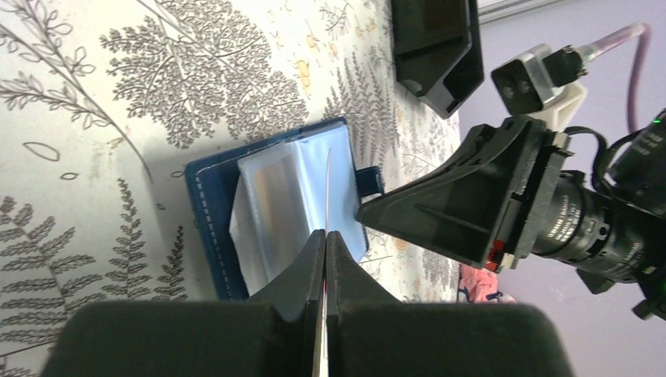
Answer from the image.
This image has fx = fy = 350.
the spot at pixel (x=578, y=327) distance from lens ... 60.6 cm
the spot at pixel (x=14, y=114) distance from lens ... 9.4 cm
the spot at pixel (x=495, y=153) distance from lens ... 21.6 cm
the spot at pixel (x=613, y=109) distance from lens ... 62.9 cm
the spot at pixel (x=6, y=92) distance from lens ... 9.2 cm
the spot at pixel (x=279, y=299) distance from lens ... 7.7 cm
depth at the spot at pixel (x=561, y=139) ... 20.5 cm
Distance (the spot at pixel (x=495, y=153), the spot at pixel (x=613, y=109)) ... 59.4 cm
